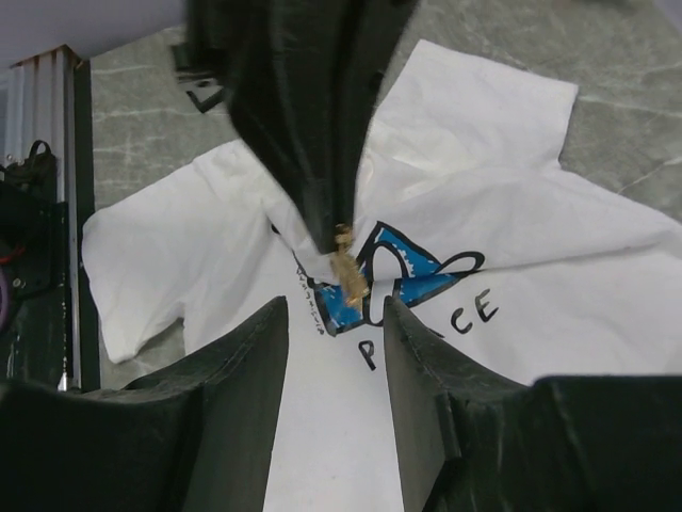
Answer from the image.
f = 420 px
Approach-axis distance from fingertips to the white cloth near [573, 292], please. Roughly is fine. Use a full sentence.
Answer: The approach-axis offset between the TCP and the white cloth is 5 in.
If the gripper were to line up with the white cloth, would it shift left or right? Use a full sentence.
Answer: Relative to my fingers, the white cloth is on my right.
